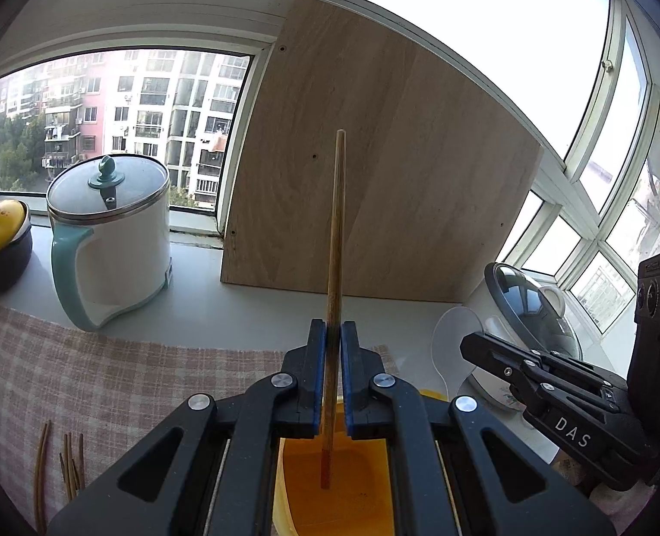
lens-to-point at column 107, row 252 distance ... 19 centimetres
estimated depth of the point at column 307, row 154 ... 30 centimetres
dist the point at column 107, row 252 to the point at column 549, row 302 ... 61 centimetres
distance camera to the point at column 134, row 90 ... 26 centimetres
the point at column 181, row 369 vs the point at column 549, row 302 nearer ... the point at column 181, row 369
